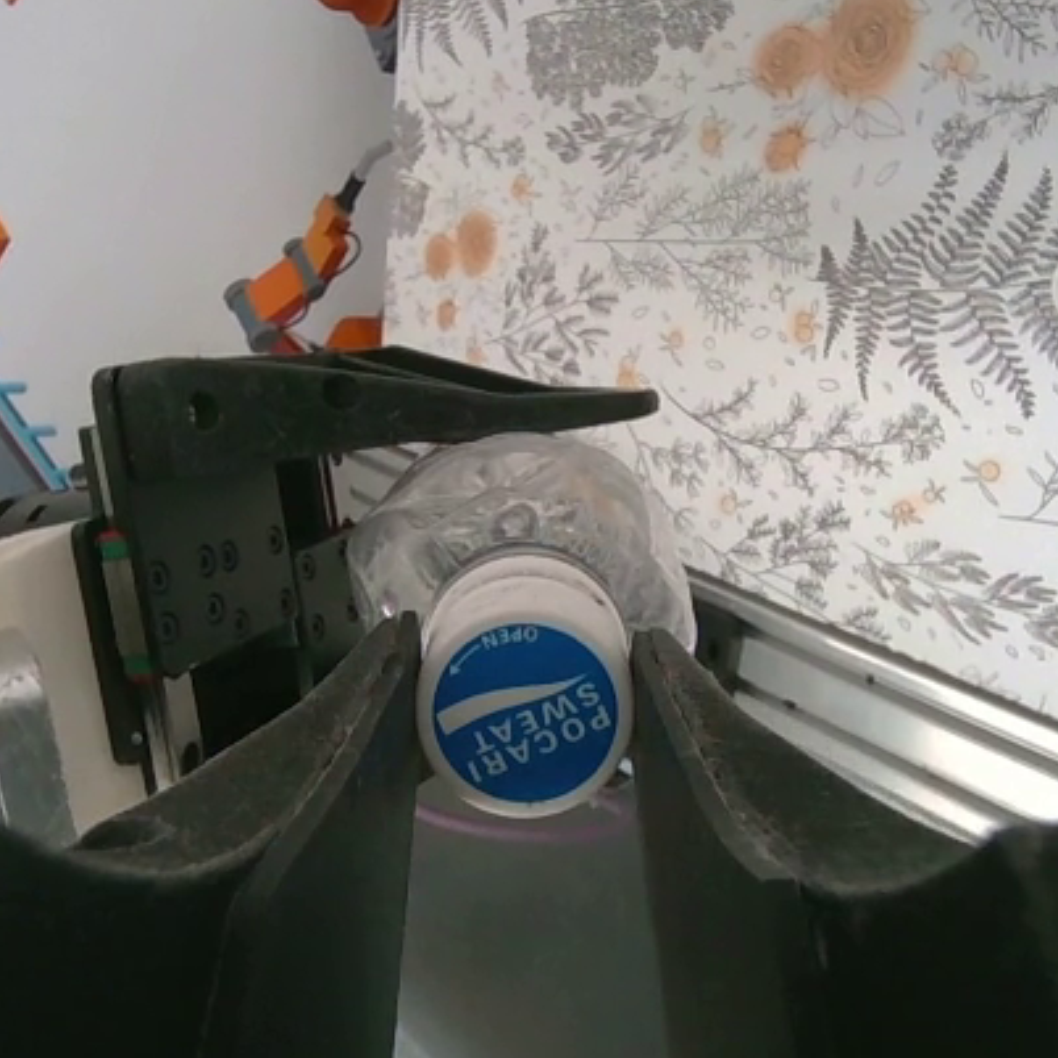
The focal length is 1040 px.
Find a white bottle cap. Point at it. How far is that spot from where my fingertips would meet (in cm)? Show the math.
Where the fingertips would meet: pixel (527, 645), depth ≈ 14.9 cm
White bottle cap: pixel (522, 717), depth ≈ 13.6 cm
Forward = object depth − fingertip depth = 13.6 − 14.9 = -1.3 cm
Right of the fingertips ≈ 0.0 cm
Down from the fingertips ≈ 0.8 cm
Straight-line distance = √(forward² + right² + down²) = √((-1.3)² + 0.0² + 0.8²) = 1.5 cm
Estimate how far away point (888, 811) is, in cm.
8.1
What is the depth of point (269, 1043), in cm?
6.7
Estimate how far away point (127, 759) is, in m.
0.204
